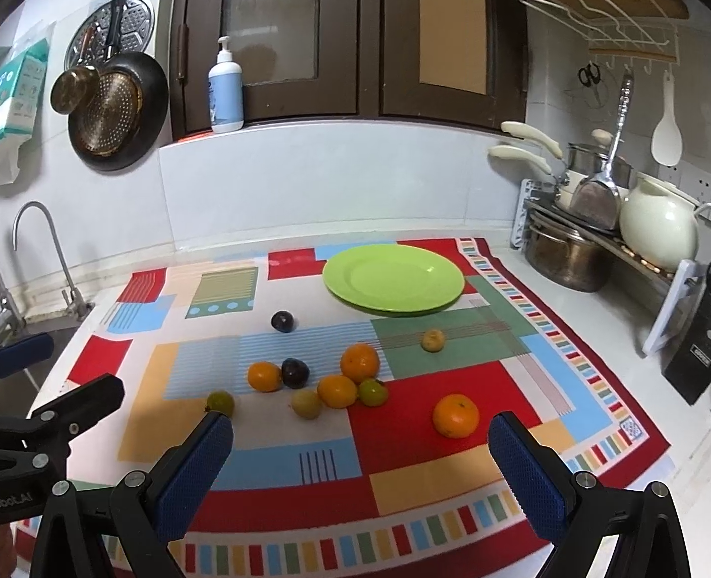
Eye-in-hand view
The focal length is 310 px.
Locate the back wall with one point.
(196,179)
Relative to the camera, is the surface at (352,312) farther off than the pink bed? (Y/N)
pink bed not found
